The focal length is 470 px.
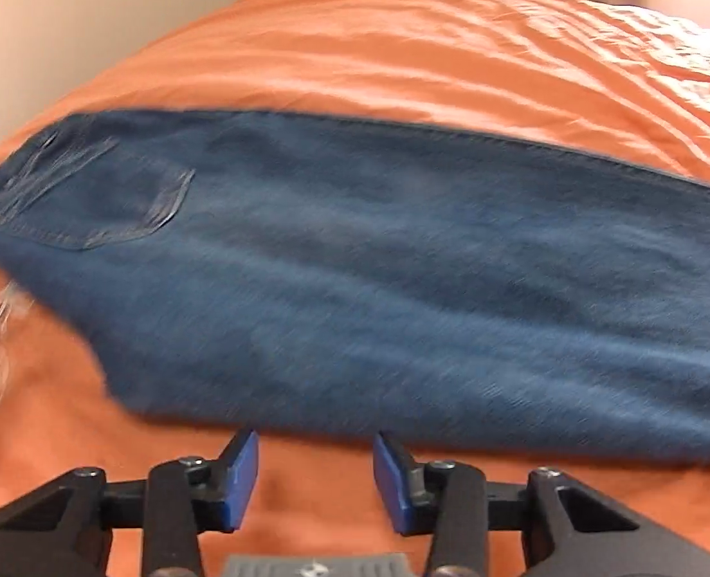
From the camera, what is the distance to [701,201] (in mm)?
273

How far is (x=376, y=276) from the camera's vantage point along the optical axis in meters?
0.245

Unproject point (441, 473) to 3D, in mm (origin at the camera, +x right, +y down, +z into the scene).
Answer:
(18, 36, 91)

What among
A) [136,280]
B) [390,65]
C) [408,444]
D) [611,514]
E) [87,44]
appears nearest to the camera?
[611,514]

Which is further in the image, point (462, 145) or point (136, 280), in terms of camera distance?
point (462, 145)

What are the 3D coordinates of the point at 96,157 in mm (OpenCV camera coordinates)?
(-226, -121, 375)

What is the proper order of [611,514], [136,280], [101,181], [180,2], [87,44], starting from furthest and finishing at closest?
[180,2] → [87,44] → [101,181] → [136,280] → [611,514]

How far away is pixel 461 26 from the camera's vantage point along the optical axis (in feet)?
1.921

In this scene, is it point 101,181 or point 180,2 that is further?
point 180,2

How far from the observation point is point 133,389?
206 mm

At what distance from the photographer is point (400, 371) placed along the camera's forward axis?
0.201m

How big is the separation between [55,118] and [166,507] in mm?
613

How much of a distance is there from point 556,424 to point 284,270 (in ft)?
0.505

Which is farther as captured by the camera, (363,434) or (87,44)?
(87,44)

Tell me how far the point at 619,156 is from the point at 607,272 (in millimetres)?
138

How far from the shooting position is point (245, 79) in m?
0.465

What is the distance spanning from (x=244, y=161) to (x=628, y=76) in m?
0.415

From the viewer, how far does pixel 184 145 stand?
0.384 meters

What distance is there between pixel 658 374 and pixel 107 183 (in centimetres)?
39.4

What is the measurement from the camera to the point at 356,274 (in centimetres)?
24.9

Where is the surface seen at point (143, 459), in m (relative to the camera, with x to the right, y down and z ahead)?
(-0.089, 0.071, 0.181)

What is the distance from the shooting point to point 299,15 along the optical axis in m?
0.676
